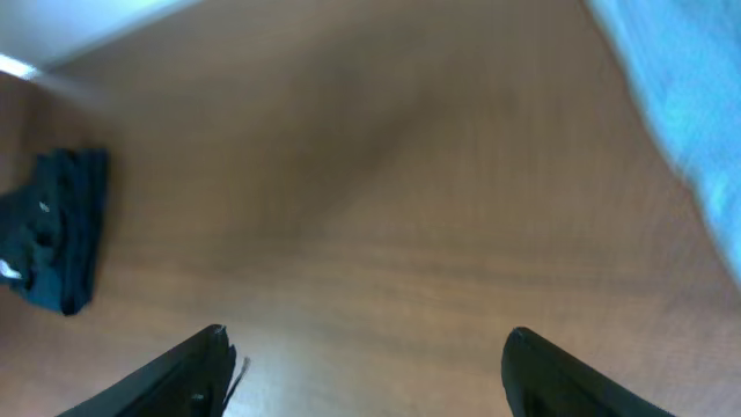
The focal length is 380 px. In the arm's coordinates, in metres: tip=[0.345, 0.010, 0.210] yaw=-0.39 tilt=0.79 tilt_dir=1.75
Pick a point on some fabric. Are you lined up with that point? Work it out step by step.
Fabric: at (675, 36)
Spot straight below the gripper: (507, 308)
Error right in the image ≈ 0.123 m
Error up in the image ≈ 0.182 m
Image right, in the arm's axes = (cos(yaw), sin(yaw)) = (cos(-0.39), sin(-0.39)) = (0.925, -0.380)
Image up, in the arm's axes = (-sin(yaw), cos(yaw)) = (0.380, 0.925)
Move = error right · image right + error up · image up = 0.123 · (0.925, -0.380) + 0.182 · (0.380, 0.925) = (0.183, 0.122) m
Target = tip + move = (0.345, 0.010) + (0.183, 0.122) = (0.528, 0.132) m
Distance to move = √(0.183² + 0.122²) = 0.220 m
Lined up (within 0.02 m)? 0.220 ≥ 0.02, so no
